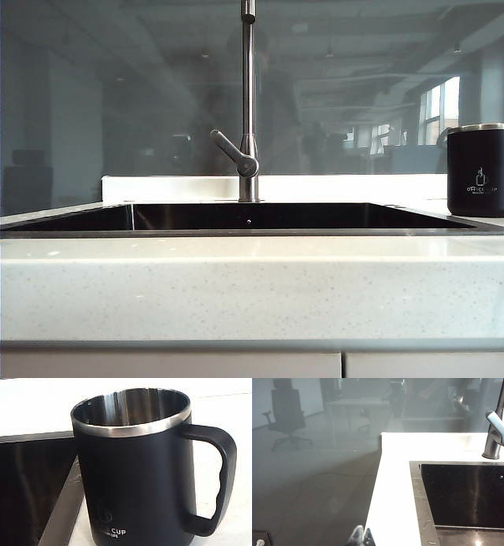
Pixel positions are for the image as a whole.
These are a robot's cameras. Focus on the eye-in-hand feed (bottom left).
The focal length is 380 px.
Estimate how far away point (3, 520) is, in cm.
53.7
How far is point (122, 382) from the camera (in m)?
0.607
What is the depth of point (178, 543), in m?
0.271
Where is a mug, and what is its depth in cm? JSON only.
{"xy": [141, 482], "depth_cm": 24.2}
